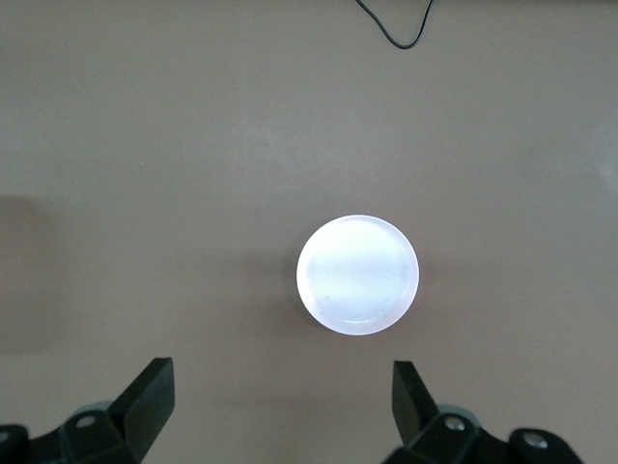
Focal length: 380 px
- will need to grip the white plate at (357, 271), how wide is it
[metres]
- 0.185m.
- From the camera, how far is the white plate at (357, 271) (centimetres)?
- 58.0cm.
